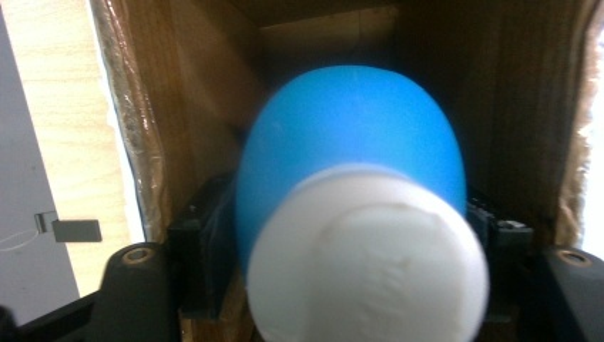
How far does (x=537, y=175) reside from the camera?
6.4 centimetres

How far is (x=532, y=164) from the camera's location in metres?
0.07

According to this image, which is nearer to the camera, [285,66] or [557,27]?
[557,27]

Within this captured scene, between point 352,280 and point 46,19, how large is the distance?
0.32 m

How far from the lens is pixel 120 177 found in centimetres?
26.9

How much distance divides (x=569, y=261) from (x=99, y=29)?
104 millimetres

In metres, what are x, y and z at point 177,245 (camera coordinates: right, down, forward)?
(-0.028, 0.017, 0.069)

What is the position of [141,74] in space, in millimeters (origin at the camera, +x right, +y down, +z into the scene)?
(-37, -22, 71)

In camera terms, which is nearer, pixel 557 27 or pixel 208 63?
pixel 557 27

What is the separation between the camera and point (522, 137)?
0.222ft

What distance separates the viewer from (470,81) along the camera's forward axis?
0.294ft

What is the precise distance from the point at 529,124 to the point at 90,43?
294mm

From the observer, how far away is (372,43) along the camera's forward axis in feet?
0.69

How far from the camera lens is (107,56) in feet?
0.21

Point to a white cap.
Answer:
(352, 175)

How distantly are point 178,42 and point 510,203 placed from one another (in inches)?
3.90

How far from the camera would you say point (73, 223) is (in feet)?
0.93

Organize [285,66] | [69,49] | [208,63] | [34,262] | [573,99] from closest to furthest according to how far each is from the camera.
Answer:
[573,99], [208,63], [285,66], [69,49], [34,262]
